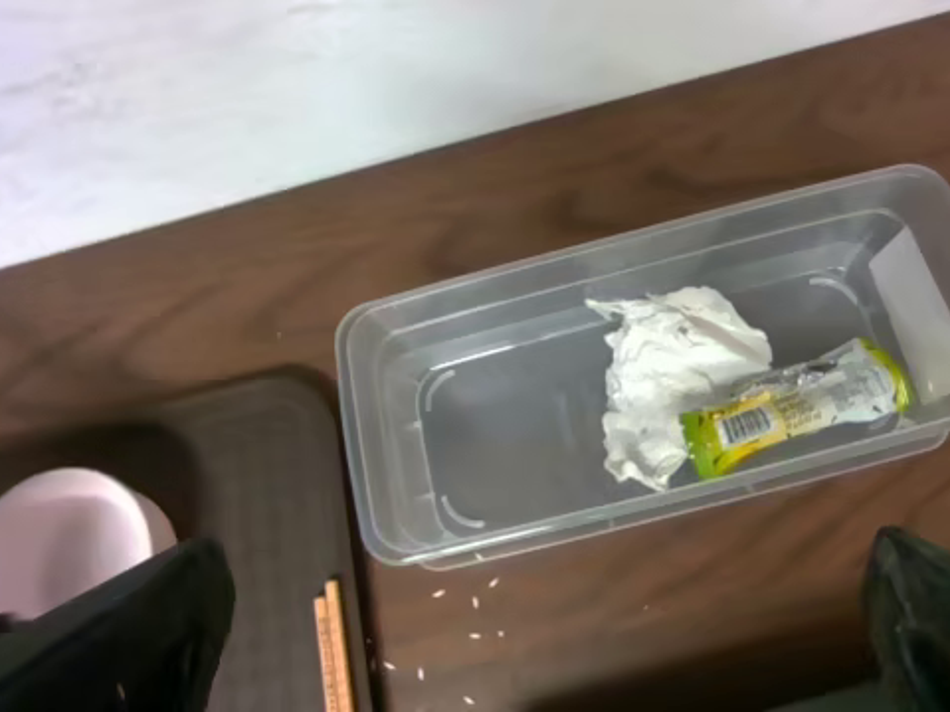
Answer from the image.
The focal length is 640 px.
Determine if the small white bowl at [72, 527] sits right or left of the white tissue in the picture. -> Left.
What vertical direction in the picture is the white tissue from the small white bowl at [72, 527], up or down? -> Up.
